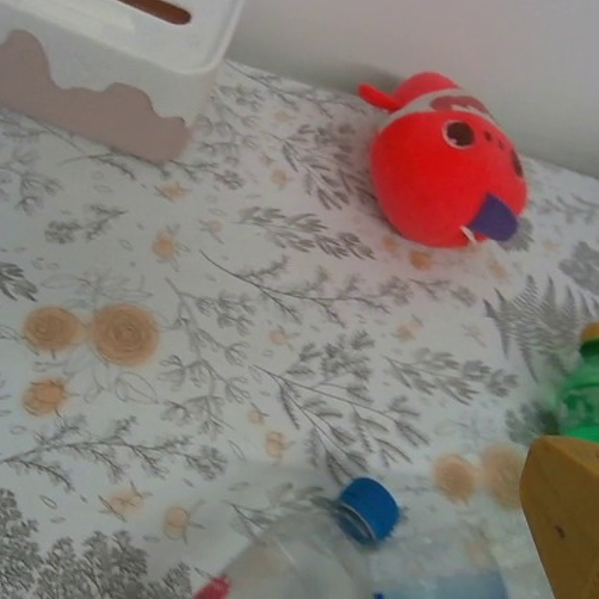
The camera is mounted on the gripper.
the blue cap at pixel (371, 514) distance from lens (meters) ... 0.27
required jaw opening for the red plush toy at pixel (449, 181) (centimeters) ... 10
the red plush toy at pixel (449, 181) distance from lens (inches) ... 14
